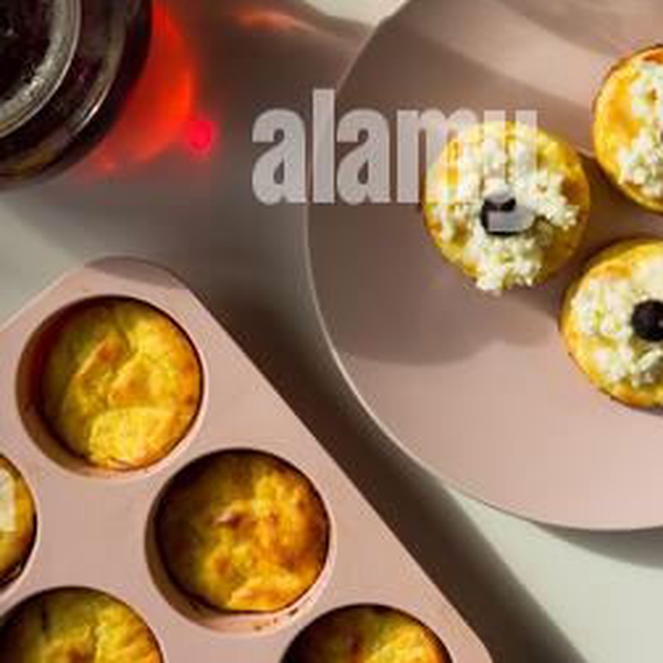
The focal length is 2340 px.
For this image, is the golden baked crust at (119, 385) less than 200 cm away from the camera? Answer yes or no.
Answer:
yes
